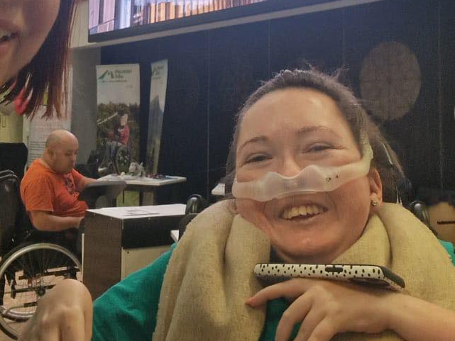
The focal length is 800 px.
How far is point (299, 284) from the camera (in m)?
4.939
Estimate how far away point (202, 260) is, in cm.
520.5
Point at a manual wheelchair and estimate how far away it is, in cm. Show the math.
Position in the image: (22, 261)
Endpoints: (15, 337), (16, 176)
Span in the image = √((16 - 15)² + (337 - 176)²) = 161 px
Actual span ≈ 92.7 cm
Distance = focal length × actual span / span in the image = 800 × 92.7 / 161 = 460.6 cm
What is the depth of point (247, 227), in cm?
525.2
